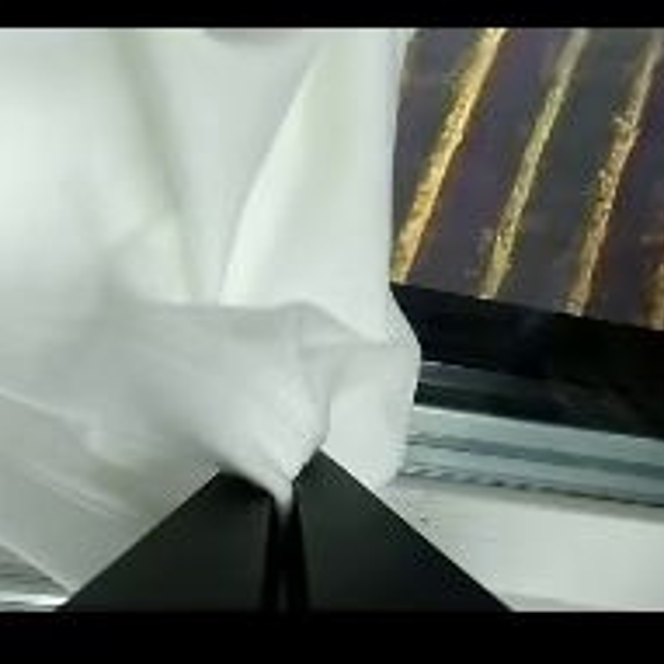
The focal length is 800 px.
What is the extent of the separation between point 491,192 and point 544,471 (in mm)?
158

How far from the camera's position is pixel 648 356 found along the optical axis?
0.401m

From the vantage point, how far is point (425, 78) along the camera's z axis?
329 mm

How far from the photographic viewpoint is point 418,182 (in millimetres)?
347

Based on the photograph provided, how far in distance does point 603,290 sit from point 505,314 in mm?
45

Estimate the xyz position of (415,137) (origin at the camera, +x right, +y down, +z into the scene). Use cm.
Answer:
(3.4, -8.1, 33.8)

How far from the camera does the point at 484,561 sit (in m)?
0.443

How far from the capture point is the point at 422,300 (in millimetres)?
372

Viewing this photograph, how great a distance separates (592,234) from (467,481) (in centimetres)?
14.1

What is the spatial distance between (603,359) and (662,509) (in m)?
0.106

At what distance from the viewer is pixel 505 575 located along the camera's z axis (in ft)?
1.473

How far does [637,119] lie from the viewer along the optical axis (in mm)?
348

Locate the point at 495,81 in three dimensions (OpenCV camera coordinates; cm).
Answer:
(6.6, -10.2, 33.5)

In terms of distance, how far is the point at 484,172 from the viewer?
0.350m

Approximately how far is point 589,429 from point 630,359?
4.2cm

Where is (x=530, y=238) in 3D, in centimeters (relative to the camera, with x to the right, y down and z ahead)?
(8.8, -4.2, 36.4)

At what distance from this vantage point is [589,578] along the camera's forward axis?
45.6cm

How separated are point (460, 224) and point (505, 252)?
2.6 centimetres
